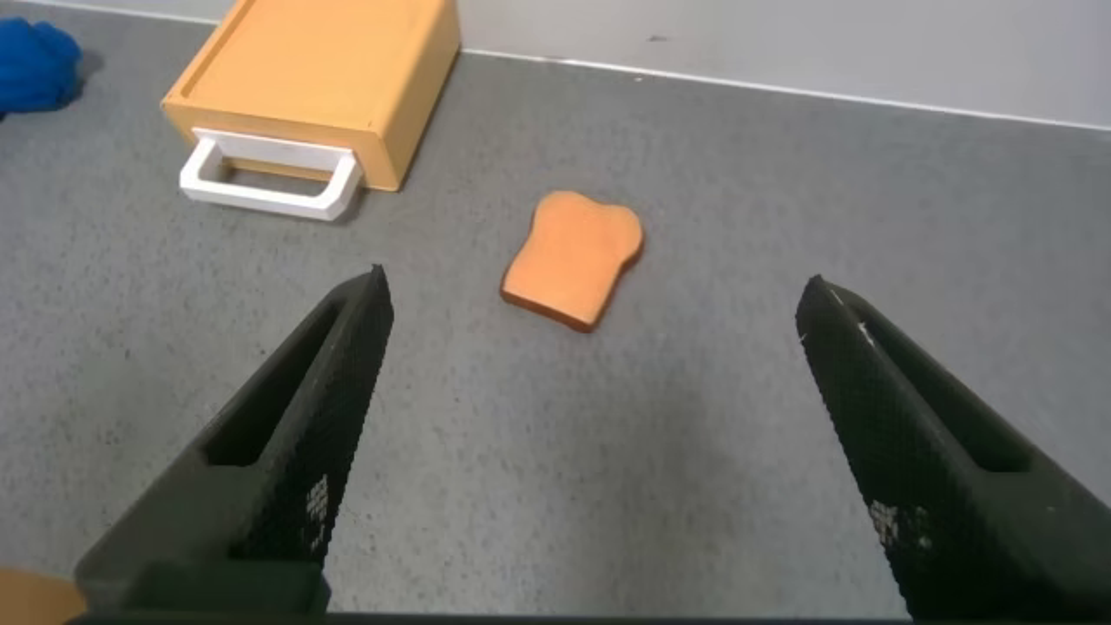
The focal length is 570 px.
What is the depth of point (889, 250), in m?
0.485
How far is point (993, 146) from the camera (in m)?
0.542
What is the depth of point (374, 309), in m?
0.114
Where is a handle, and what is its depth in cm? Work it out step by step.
Pixel: (221, 144)
Edge pixels: (186, 163), (355, 187)
Size in pixels = sqrt((355 - 186)^2 + (187 - 163)^2) = 171 px
Real size ≈ 15.0 cm
Depth = focal length * real size / size in pixels = 570 * 15.0 / 171 = 50.0 cm
